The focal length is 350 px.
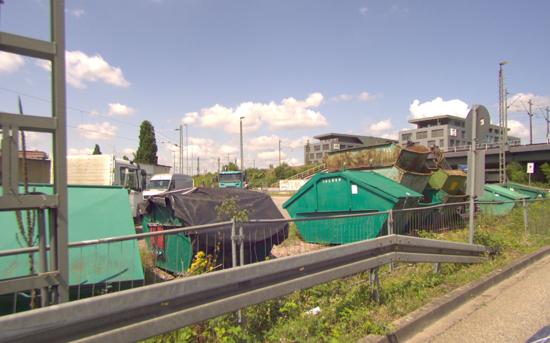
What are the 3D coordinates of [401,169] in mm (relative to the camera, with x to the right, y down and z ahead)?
(3695, -59, 10471)

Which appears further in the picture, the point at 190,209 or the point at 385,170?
the point at 385,170

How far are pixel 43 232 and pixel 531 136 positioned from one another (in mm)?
61654

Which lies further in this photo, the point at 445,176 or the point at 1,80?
the point at 445,176

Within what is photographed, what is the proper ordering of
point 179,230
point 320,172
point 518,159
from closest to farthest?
point 179,230 → point 320,172 → point 518,159

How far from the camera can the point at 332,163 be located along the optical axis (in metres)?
12.4

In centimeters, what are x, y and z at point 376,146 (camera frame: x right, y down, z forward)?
(314, -74, 1109)

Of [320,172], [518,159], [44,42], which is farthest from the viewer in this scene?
[518,159]

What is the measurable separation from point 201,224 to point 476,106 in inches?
194

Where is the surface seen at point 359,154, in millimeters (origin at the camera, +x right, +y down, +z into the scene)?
(2751, -531, 11560)

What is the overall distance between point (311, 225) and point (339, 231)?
2.93ft

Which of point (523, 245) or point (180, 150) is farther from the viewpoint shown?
point (180, 150)

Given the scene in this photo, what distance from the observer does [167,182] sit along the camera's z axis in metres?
28.0

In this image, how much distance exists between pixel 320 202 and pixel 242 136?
35456 millimetres

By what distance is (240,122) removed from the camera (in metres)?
44.2

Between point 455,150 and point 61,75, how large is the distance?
6797 centimetres

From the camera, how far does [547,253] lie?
723 cm

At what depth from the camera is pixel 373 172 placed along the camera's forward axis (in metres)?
10.2

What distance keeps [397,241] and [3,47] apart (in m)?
9.99

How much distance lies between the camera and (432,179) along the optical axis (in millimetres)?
12342

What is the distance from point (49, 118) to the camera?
5.74ft

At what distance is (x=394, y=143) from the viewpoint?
1063cm

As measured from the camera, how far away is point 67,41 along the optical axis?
1.81 metres
